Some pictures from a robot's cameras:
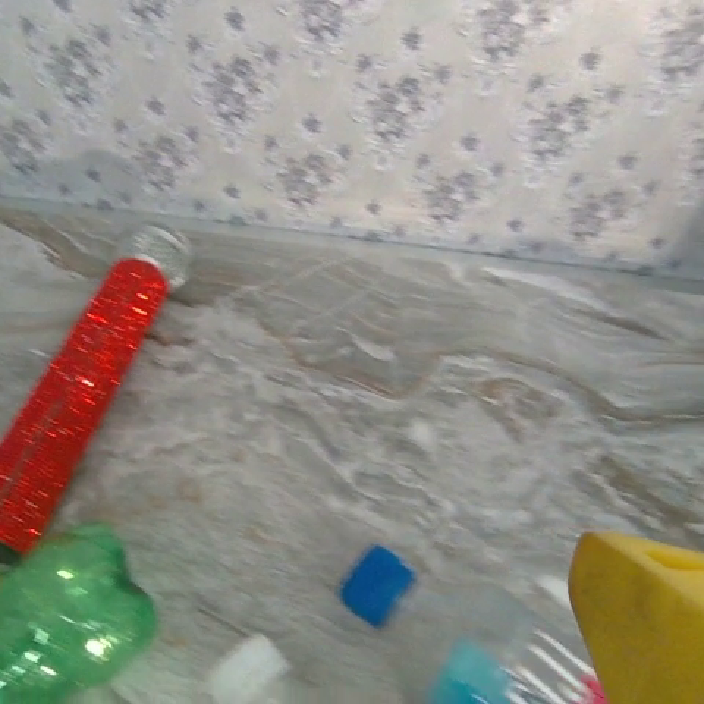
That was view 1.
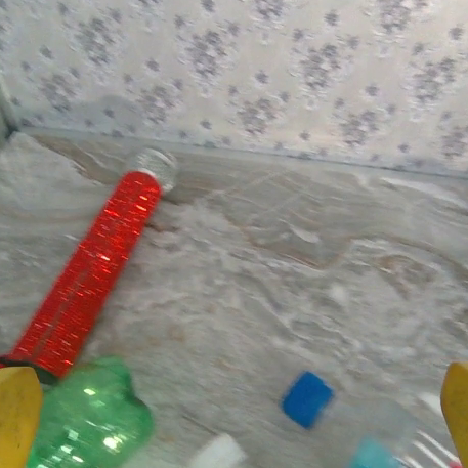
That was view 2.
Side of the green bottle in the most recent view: left.
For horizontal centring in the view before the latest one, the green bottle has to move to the right.
